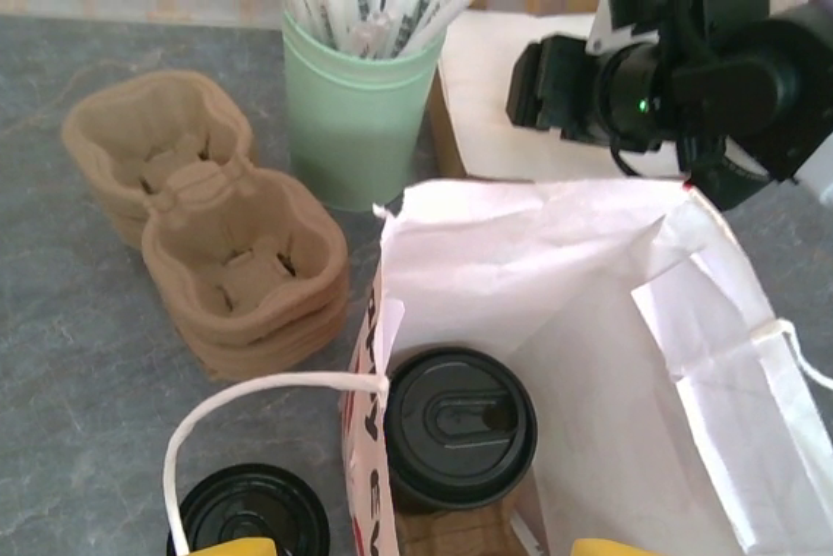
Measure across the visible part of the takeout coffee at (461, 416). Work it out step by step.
Real size ≈ 8.4 cm
Edges: (461, 348), (461, 508)
Size in pixels = 508 - 348 = 160 px
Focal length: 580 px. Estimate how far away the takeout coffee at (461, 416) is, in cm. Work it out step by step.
Distance from the camera = focal length * real size / size in pixels = 580 * 8.4 / 160 = 30.4 cm
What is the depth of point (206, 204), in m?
0.347
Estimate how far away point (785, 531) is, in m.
0.196
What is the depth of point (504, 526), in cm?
37.4
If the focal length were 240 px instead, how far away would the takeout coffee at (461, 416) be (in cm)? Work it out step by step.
Distance from the camera = focal length * real size / size in pixels = 240 * 8.4 / 160 = 12.6 cm
